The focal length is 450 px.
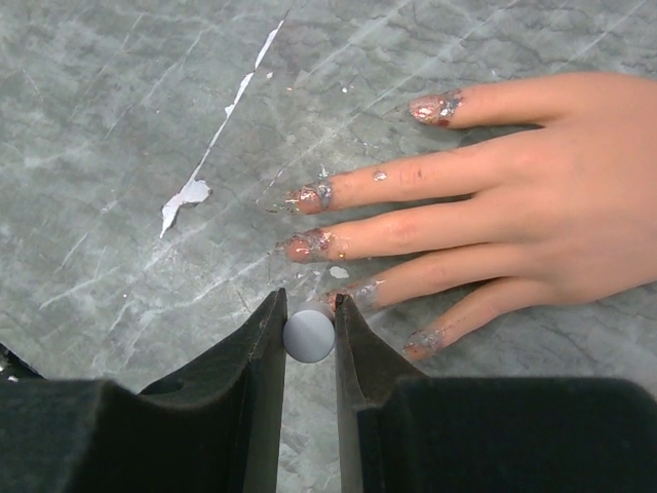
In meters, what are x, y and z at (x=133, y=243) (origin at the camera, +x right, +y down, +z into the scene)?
(-0.097, -0.001, 0.222)

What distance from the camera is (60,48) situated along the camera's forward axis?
22.7 centimetres

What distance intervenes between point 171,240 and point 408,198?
117 millimetres

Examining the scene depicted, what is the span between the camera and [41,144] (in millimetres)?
231

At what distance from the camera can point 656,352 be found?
0.18 meters

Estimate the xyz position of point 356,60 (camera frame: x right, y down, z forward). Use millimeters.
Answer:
(13, -84, 199)

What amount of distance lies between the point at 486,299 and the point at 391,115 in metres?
0.09

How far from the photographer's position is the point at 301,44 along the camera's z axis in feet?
0.67

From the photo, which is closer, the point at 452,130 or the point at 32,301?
the point at 452,130

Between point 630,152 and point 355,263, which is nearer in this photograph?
point 630,152

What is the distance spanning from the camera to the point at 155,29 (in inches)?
8.53

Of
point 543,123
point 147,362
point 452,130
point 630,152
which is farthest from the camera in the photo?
point 147,362

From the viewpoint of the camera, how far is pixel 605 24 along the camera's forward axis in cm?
18.0

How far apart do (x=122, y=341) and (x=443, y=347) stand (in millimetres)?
158

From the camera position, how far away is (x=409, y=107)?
0.18 metres

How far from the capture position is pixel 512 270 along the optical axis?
170mm

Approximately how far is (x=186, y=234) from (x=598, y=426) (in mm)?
206

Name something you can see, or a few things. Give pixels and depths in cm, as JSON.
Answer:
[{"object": "small round grey-white cap", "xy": [309, 336], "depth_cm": 13.5}]
